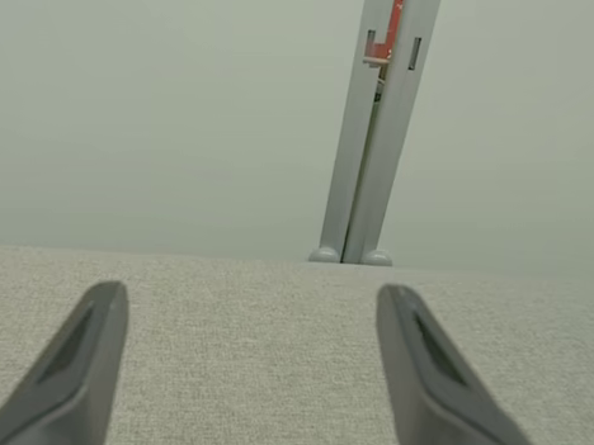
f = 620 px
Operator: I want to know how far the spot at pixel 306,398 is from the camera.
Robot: 310 millimeters.
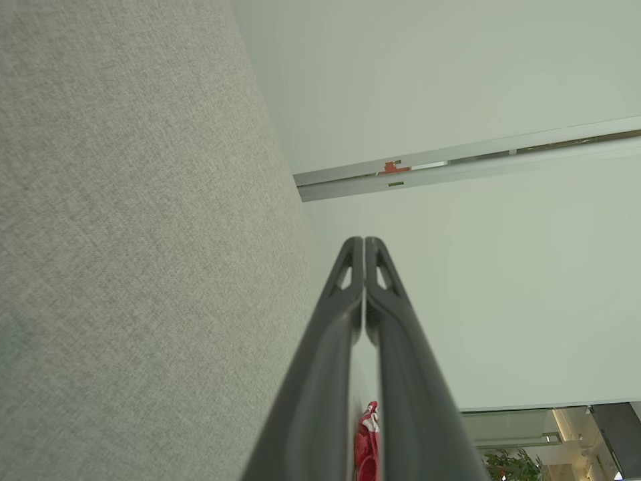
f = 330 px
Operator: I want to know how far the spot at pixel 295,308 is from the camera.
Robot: 364 millimeters.
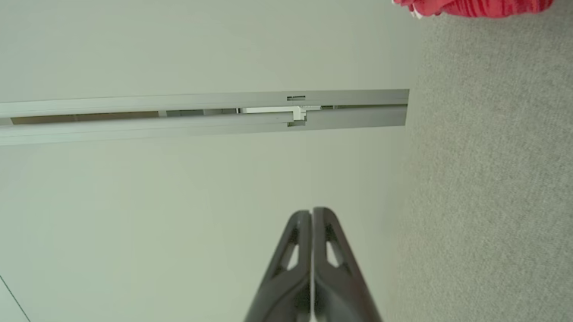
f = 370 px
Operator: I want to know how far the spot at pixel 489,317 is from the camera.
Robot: 233 millimeters.
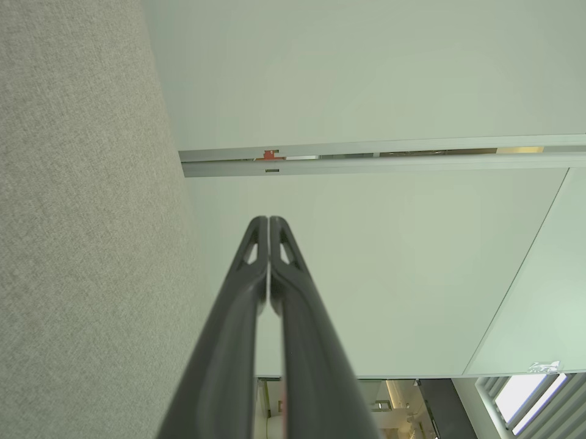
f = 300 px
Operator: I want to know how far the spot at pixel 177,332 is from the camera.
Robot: 356 millimeters.
